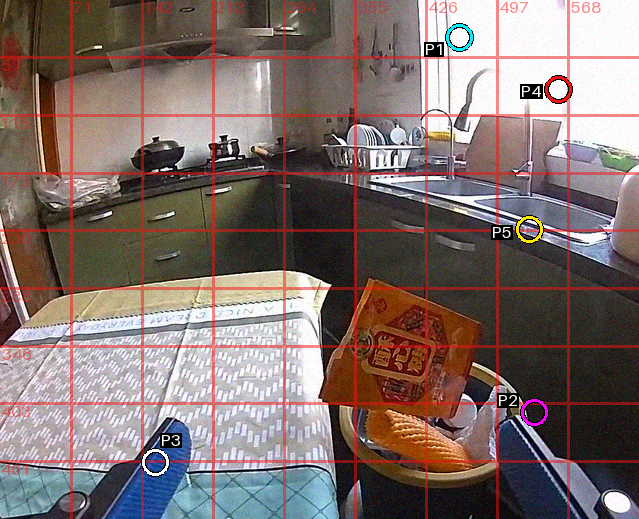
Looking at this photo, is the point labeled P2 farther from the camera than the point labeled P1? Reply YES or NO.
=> NO.
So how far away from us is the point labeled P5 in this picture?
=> Approx. 0.693 m.
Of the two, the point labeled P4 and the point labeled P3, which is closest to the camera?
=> The point labeled P3.
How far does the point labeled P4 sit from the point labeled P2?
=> Approx. 1.167 m.
